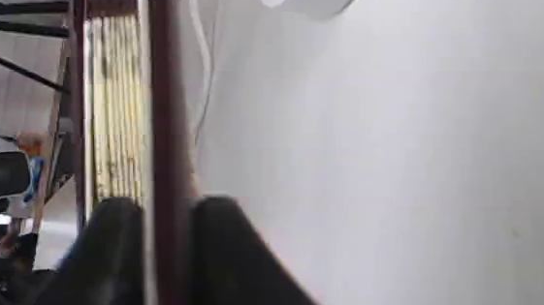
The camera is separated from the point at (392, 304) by 384 mm.
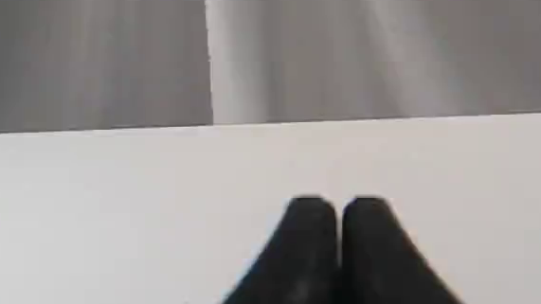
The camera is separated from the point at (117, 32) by 1432 mm.
